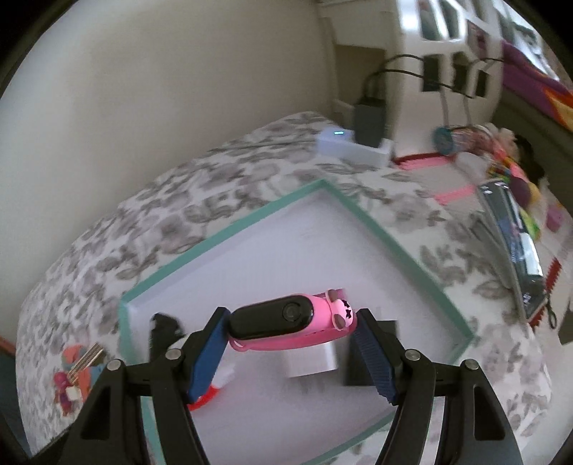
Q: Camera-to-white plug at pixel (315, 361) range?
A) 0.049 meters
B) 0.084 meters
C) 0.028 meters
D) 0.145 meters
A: D) 0.145 meters
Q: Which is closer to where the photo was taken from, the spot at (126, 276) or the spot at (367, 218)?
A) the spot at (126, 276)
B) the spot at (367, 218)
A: B) the spot at (367, 218)
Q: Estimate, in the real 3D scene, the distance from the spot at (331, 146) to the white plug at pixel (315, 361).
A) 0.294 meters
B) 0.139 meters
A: A) 0.294 meters
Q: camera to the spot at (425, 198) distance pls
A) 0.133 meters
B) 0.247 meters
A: B) 0.247 meters
